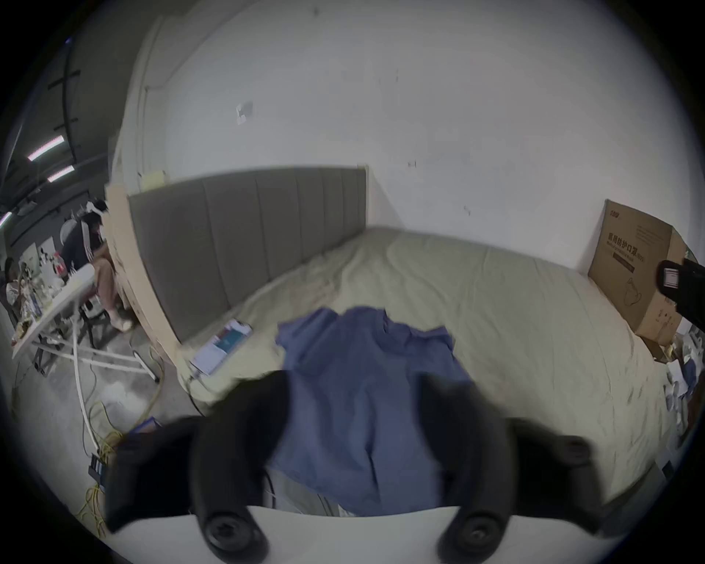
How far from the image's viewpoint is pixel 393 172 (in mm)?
1090

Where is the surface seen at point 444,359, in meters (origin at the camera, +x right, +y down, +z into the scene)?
(0.169, 0.141, 0.345)

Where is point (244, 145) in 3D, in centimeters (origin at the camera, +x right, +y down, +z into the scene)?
(-93.9, -119.3, 139.2)

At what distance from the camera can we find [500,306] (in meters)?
0.51

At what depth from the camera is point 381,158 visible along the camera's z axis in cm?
107.9

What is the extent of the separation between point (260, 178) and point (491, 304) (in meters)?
0.73

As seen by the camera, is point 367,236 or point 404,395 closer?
point 404,395

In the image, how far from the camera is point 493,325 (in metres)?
0.44

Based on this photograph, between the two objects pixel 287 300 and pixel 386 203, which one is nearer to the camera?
pixel 287 300

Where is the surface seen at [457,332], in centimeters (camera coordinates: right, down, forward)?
(23.4, 11.2, 42.3)

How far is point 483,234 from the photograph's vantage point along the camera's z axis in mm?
1018

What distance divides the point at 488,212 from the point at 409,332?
37.95 inches

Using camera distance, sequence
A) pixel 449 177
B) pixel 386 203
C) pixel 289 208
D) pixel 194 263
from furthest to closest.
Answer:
pixel 386 203, pixel 449 177, pixel 289 208, pixel 194 263

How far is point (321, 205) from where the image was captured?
77.1 centimetres

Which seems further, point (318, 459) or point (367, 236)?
point (367, 236)

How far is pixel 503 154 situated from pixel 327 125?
3.488ft

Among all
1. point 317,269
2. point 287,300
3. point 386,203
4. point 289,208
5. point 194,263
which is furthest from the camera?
point 386,203

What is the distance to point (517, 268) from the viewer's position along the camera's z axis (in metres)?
0.73

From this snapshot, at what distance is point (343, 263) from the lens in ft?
2.44

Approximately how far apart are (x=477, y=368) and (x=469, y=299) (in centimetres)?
25.5

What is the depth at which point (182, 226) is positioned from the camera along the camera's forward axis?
32.8 centimetres

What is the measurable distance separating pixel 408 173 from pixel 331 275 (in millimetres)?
817

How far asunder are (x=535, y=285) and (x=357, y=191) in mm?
946
